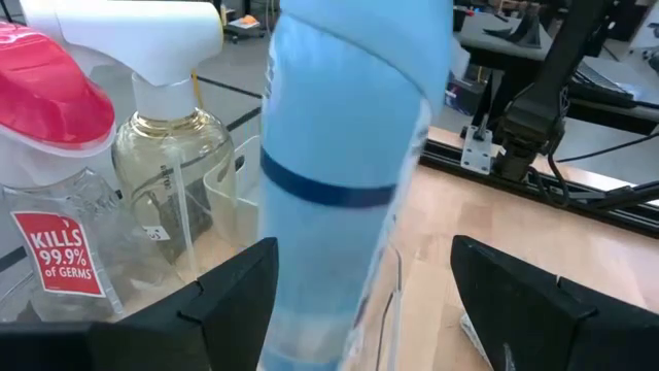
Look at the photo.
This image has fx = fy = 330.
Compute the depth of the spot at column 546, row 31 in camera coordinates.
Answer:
89.5 centimetres.
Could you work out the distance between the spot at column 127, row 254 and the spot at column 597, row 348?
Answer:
20.3 centimetres.
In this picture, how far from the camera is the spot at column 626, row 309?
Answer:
6.0 centimetres.
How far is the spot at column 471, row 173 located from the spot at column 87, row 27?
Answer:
56.4 centimetres.
